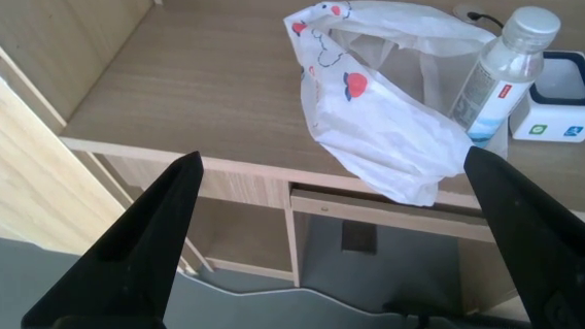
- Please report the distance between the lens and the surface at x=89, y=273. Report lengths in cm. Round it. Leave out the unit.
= 8
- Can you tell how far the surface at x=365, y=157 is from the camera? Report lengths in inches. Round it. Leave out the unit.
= 14
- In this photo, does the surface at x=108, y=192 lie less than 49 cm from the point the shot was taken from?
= no
